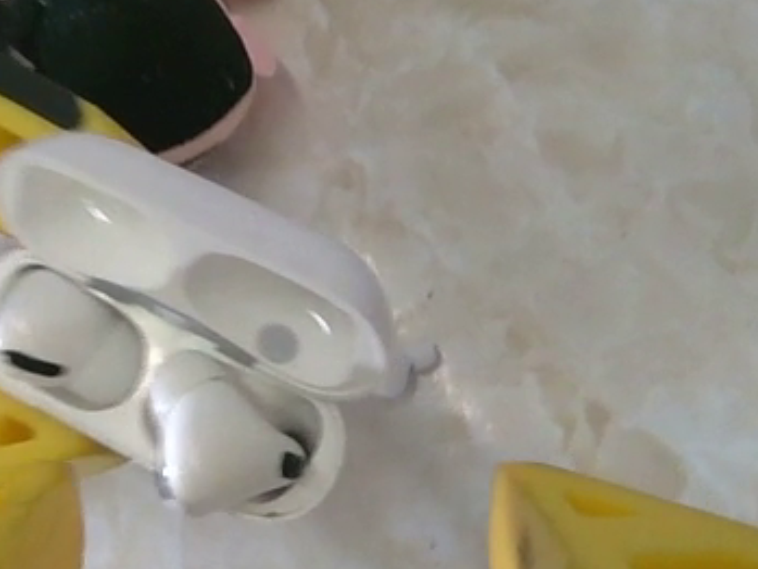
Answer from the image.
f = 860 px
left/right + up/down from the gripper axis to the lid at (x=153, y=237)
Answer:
Approximately 17 mm to the left and 17 mm up.
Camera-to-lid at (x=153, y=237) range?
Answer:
112 mm.
